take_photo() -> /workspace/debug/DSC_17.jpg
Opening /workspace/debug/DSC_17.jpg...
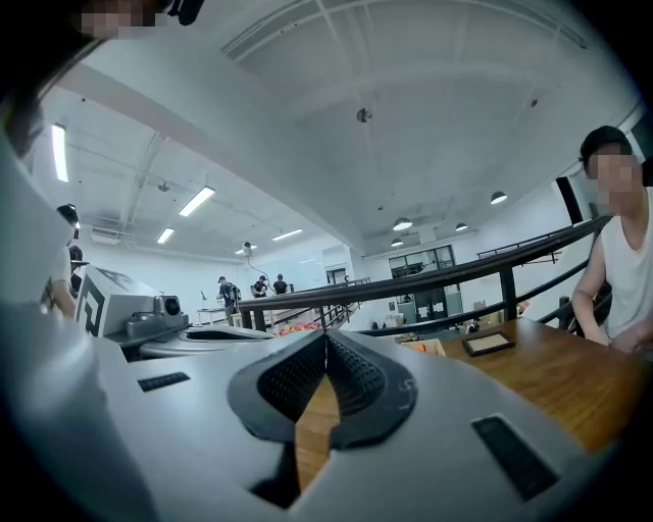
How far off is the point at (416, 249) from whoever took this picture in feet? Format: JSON {"value_ft": 19.5}
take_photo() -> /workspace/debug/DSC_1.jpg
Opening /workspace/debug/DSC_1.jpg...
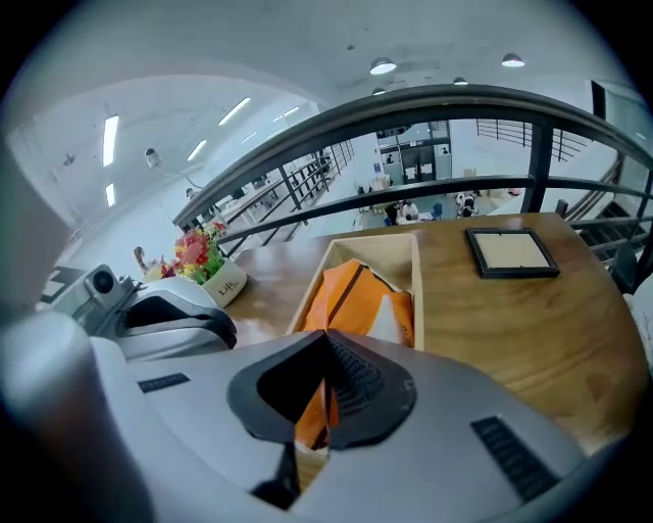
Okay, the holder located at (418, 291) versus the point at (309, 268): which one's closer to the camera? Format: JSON {"value": "holder located at (418, 291)"}
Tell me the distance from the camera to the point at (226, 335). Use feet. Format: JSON {"value_ft": 0.2}
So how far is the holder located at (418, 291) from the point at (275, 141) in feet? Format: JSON {"value_ft": 1.4}
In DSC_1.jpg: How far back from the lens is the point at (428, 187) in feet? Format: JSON {"value_ft": 1.1}
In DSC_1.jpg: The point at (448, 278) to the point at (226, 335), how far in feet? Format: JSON {"value_ft": 0.9}
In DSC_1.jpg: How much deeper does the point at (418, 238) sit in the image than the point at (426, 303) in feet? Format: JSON {"value_ft": 0.3}
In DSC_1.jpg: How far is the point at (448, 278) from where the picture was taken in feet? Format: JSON {"value_ft": 0.6}
